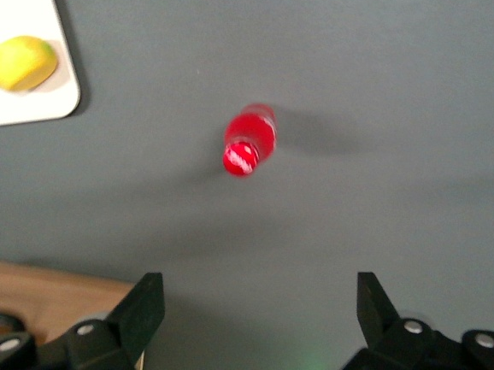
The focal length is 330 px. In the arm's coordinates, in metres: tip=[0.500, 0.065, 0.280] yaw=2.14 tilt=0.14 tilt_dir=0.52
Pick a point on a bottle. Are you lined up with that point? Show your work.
Bottle: at (251, 132)
Spot straight below the gripper: (271, 148)
Gap right in the picture ≈ -0.012 m
Gap up in the picture ≈ 0.047 m
Picture right, in the arm's axes = (cos(yaw), sin(yaw)) = (cos(2.14), sin(2.14)) = (-0.539, 0.842)
Picture up, in the arm's axes = (-sin(yaw), cos(yaw)) = (-0.842, -0.539)
Move = gap right × picture right + gap up × picture up = -0.012 × (-0.539, 0.842) + 0.047 × (-0.842, -0.539) = (-0.033, -0.035) m
New position = tip + move = (0.500, 0.065) + (-0.033, -0.035) = (0.467, 0.030) m
Length of the move = √((-0.033)² + (-0.035)²) = 0.048 m
Lined up (within 0.02 m)? 0.048 ≥ 0.02, so no
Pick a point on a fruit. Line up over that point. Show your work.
Fruit: at (27, 57)
Spot straight below the gripper: (271, 148)
Gap right in the picture ≈ -0.264 m
Gap up in the picture ≈ 0.119 m
Picture right, in the arm's axes = (cos(yaw), sin(yaw)) = (cos(2.14), sin(2.14)) = (-0.539, 0.842)
Picture up, in the arm's axes = (-sin(yaw), cos(yaw)) = (-0.842, -0.539)
Move = gap right × picture right + gap up × picture up = -0.264 × (-0.539, 0.842) + 0.119 × (-0.842, -0.539) = (0.042, -0.286) m
New position = tip + move = (0.500, 0.065) + (0.042, -0.286) = (0.542, -0.221) m
Length of the move = √(0.042² + (-0.286)²) = 0.289 m
Lined up before moving (within 0.02 m)? 0.289 ≥ 0.02, so no
